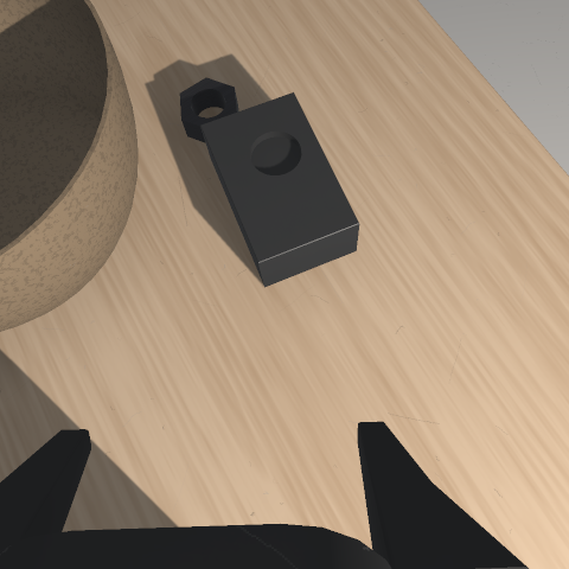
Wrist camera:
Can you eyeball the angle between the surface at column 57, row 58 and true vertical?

19°.

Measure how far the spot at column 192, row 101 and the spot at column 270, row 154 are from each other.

3 inches.

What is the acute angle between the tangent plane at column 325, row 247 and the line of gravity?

0°.

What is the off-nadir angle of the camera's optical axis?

21°.

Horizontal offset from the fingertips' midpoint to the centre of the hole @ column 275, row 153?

8 inches.

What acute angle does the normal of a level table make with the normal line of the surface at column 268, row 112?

0°.

